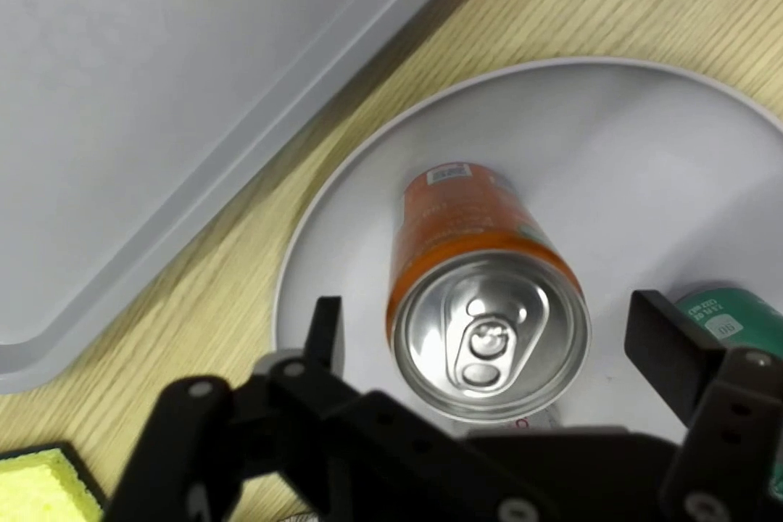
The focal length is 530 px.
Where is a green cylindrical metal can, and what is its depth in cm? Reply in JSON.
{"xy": [724, 309], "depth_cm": 22.9}
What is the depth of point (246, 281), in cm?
25.7
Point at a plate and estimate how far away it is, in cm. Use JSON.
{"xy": [676, 194], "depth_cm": 23.3}
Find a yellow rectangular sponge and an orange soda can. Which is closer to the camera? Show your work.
Yellow rectangular sponge: at (25, 486), depth ≈ 28.7 cm
Orange soda can: at (486, 317), depth ≈ 14.2 cm
Comparison: 14.2 < 28.7
Closer: orange soda can
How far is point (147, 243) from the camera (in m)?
0.235
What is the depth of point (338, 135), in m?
0.228
